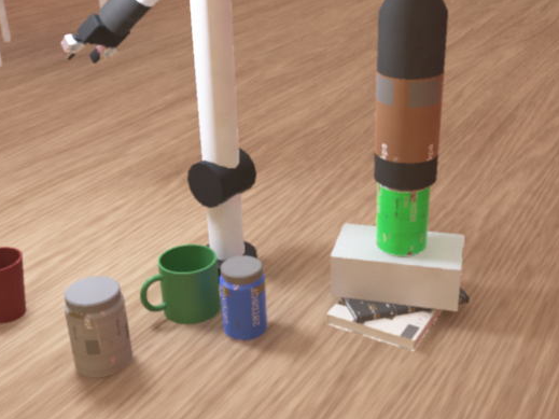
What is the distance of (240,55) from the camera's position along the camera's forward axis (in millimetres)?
2524

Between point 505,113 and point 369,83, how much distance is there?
0.441 meters

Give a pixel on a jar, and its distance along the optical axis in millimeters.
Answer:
(98,326), 948 millimeters

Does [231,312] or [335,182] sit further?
[335,182]

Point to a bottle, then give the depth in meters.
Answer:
[409,77], 0.932 meters

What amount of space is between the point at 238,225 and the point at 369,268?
9.36 inches

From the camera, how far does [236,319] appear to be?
1.034 meters

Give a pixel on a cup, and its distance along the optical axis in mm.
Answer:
[0, 283], 1075 mm

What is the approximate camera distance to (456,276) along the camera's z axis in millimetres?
1027

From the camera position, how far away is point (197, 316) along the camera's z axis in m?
1.092

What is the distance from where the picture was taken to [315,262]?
1.249m

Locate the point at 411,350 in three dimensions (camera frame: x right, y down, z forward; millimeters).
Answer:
(185, 197, 1021)

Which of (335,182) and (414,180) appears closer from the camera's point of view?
(414,180)

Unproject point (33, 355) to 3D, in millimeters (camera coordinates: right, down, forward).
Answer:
(-349, 208, 1038)

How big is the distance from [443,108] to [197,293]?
1.111 m

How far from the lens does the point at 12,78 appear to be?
2.357m

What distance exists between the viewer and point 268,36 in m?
2.773

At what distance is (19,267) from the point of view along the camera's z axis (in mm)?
1093

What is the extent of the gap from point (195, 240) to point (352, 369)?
17.87 inches
